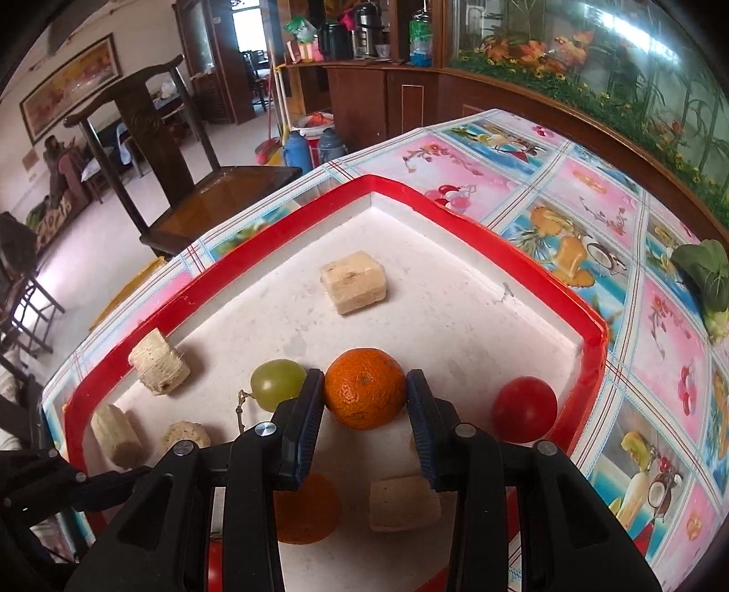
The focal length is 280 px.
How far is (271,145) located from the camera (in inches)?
71.07

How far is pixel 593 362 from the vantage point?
108 millimetres

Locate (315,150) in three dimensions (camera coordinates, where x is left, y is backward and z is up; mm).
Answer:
(266, -1430, 882)

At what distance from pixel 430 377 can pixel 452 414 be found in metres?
0.05

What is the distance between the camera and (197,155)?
2.24 metres

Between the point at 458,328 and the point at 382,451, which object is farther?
the point at 458,328

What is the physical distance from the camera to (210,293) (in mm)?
158

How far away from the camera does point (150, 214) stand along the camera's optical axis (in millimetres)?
1694

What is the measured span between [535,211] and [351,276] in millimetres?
194

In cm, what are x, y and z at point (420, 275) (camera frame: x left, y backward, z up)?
(-3.6, -17.3, 1.8)

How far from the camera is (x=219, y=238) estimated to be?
19.5cm

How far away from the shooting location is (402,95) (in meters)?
1.01

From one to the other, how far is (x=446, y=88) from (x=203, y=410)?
1365 millimetres

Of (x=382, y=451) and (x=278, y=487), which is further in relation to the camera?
(x=382, y=451)

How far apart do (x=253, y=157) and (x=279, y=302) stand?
2305 mm

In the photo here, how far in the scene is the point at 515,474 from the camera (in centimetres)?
6.2

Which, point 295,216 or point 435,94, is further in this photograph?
point 435,94
